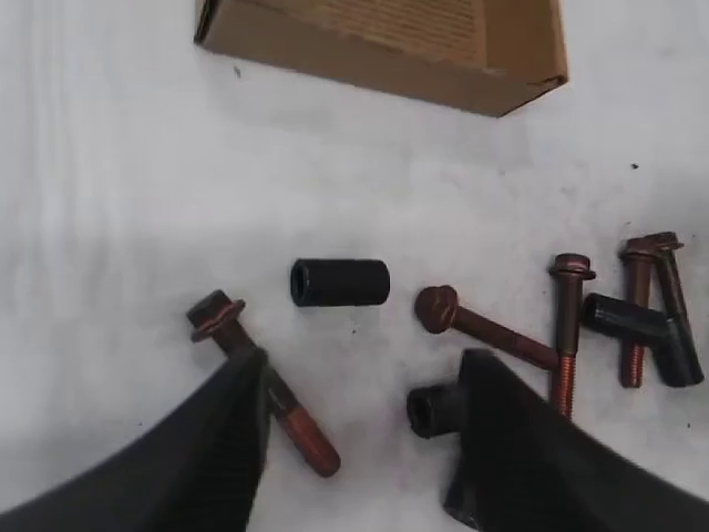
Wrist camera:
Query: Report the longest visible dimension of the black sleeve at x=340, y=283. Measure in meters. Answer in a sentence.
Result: The span of the black sleeve at x=340, y=283 along its longest direction is 0.037 m.
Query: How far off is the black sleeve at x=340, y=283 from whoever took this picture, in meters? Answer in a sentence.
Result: The range from the camera to the black sleeve at x=340, y=283 is 0.197 m.
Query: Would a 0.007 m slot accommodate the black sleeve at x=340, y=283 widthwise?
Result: No
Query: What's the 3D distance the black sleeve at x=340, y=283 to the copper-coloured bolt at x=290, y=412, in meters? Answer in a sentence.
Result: Measured in 3D, the distance from the black sleeve at x=340, y=283 to the copper-coloured bolt at x=290, y=412 is 0.048 m.
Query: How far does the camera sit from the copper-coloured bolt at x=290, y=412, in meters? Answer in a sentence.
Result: Looking through the camera, the copper-coloured bolt at x=290, y=412 is about 0.187 m away.
